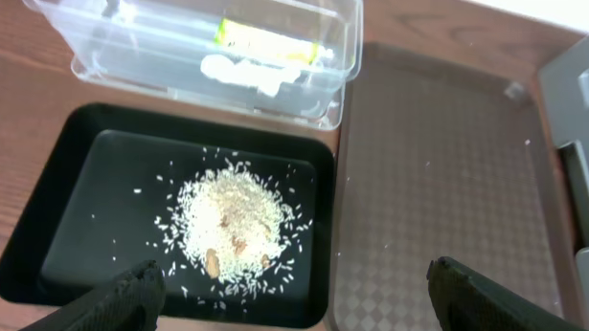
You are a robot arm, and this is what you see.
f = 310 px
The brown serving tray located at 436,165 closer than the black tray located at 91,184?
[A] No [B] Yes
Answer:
[A]
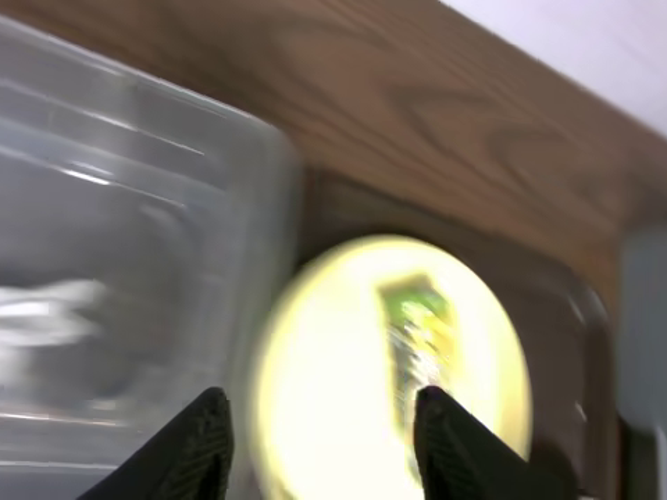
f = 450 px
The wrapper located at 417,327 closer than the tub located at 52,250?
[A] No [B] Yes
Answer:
[A]
